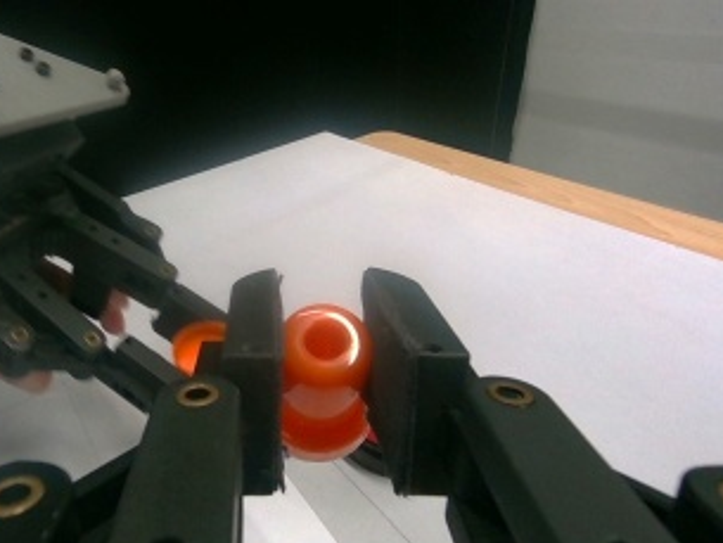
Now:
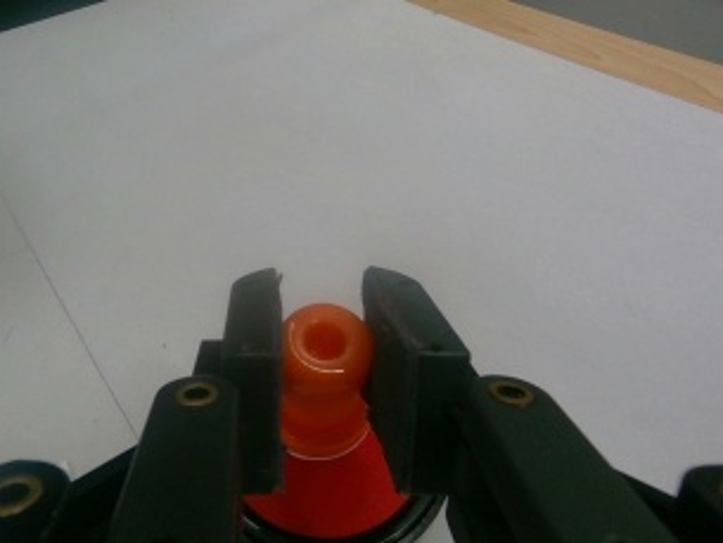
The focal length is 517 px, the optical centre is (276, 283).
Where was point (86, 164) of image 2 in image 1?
[227, 274]
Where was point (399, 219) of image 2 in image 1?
[437, 302]
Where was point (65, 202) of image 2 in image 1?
[218, 296]
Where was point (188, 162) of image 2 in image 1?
[295, 271]
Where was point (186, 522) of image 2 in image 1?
on the gripper
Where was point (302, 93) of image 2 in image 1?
[364, 228]
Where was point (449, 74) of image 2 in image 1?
[463, 214]
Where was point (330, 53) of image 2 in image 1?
[380, 202]
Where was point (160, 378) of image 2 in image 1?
hidden
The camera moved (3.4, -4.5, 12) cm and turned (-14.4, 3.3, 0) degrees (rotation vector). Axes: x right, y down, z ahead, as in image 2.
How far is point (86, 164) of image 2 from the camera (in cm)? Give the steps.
Same point in image 1: (227, 274)
Lens distortion: small
With the camera's turn undone = (227, 274) rotated by (14.4, -3.3, 0) degrees = (194, 140)
Shift in x = 194 - 86 = 108 px
Pixels from centre = 194 - 276 = -82 px
Depth = (focal length · move right - pixels from centre · move ahead) / shift = (517 · 3.4 - (-82) · 12) / 108 = (1757.8 - (-984)) / 108 = 2741.8 / 108 = 25.4 cm
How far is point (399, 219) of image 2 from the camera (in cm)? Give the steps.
Same point in image 1: (437, 302)
Lens distortion: small
With the camera's turn undone = (437, 302) rotated by (14.4, -3.3, 0) degrees = (408, 171)
Shift in y = 171 - 219 = -48 px
Pixels from centre = 171 - 283 = -112 px
Depth = (focal length · move down - pixels from centre · move ahead) / shift = (517 · (-4.5) - (-112) · 12) / (-48) = (-2326.5 - (-1344)) / (-48) = -982.5 / (-48) = 20.5 cm
